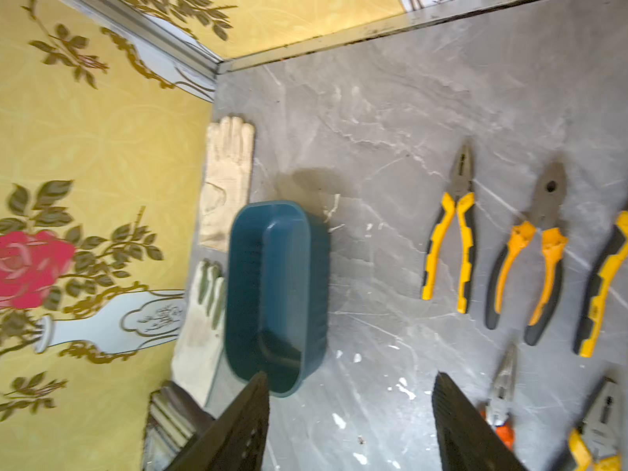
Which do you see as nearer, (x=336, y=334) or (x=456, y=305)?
(x=456, y=305)

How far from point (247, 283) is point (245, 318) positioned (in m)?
0.053

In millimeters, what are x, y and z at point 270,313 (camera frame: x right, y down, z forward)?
(-68, 121, 452)

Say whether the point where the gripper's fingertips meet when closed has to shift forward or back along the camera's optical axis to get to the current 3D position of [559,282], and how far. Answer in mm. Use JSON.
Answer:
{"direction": "forward", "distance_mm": 125}

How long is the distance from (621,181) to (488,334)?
179mm

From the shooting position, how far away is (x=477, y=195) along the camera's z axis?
11.01 inches

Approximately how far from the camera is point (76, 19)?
0.475m

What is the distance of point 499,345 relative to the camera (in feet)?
0.840

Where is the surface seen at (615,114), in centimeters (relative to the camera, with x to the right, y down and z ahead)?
(28.0, -10.5, 21.4)

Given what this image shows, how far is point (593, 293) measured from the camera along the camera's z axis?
0.204m

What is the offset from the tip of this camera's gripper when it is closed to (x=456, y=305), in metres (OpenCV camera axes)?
(0.151, 0.023, 0.190)

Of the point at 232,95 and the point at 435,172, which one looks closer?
the point at 435,172

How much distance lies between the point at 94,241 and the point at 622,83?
30.61 inches

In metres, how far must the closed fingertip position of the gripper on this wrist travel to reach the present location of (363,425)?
0.313

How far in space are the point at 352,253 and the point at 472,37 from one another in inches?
11.33

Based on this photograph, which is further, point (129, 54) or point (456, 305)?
point (129, 54)

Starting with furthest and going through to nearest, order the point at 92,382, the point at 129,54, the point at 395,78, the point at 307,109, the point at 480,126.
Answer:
the point at 92,382
the point at 129,54
the point at 307,109
the point at 395,78
the point at 480,126

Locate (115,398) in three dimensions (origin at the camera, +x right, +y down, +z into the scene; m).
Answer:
(-0.417, 0.325, 0.617)

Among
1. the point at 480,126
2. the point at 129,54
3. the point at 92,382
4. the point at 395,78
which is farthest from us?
the point at 92,382

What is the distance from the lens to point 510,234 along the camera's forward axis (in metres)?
0.256

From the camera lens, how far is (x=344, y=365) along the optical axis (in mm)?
366

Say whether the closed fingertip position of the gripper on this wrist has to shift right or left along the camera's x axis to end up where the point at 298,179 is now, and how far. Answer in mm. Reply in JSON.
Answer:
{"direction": "left", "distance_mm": 34}

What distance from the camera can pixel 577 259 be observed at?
22.3cm

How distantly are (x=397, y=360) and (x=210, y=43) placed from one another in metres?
0.629

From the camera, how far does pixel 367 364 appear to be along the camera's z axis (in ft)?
1.133

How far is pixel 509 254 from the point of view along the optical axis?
24.4 cm

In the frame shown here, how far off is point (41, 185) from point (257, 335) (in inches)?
16.37
